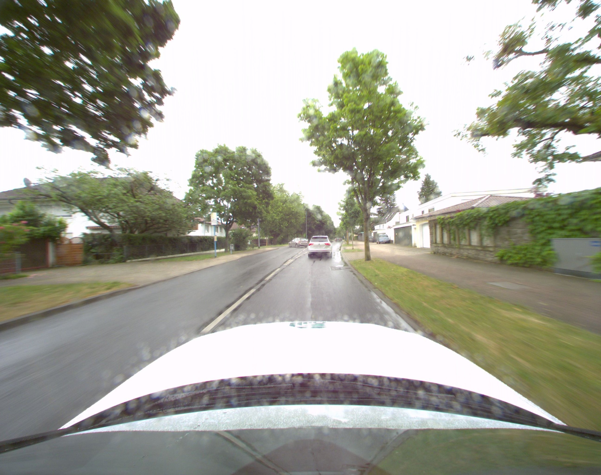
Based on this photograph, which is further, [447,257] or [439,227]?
[439,227]

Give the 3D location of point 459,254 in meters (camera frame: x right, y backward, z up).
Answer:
(7.78, -11.29, -0.89)

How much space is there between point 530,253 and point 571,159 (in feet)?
18.7

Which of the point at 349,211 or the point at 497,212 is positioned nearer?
the point at 497,212

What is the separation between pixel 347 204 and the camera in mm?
24294

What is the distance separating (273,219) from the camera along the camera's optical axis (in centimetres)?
4402

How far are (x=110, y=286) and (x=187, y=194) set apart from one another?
14.3 meters

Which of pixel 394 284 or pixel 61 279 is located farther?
pixel 61 279

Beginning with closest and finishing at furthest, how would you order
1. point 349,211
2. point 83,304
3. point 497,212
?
1. point 83,304
2. point 497,212
3. point 349,211

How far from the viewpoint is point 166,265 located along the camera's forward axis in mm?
12665

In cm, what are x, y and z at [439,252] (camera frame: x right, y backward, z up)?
(799, -1329, -93)

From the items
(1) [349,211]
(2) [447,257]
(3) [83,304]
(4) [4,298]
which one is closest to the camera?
(3) [83,304]

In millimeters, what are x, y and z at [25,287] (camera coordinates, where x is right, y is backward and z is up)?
(-8535, -6881, -1552)

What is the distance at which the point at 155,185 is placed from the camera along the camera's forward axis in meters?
17.0

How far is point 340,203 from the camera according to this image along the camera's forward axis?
3741 centimetres

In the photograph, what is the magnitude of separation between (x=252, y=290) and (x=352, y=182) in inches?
348

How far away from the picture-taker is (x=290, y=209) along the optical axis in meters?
50.7

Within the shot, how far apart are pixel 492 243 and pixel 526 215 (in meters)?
1.88

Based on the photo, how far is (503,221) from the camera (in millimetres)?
8376

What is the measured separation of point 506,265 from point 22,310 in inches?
520

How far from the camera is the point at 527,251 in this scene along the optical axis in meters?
7.36

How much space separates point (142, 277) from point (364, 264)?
939 centimetres

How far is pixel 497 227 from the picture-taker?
874 cm
